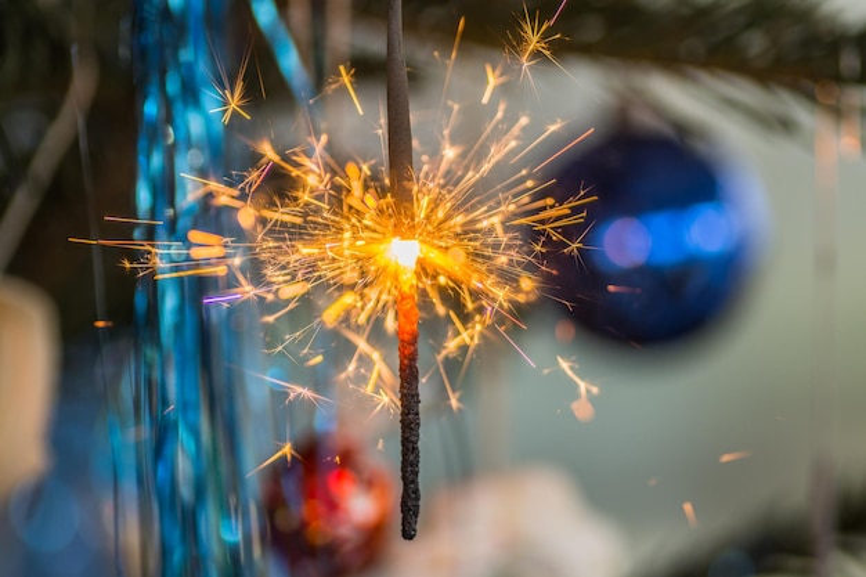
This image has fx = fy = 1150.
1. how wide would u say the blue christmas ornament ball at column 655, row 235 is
approximately 60 mm
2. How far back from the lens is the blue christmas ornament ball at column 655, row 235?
approximately 314 mm
